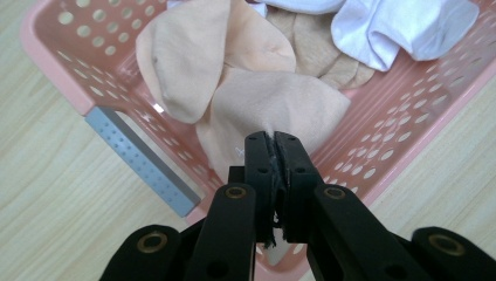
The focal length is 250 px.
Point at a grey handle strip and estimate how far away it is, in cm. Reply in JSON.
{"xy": [140, 158], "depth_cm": 13.8}
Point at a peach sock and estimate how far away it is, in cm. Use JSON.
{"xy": [281, 105], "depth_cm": 14.7}
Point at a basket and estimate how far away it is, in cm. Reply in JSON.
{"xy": [403, 117], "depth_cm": 17.1}
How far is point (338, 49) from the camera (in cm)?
19.8
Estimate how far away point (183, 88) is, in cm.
17.1
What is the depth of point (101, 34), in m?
0.184
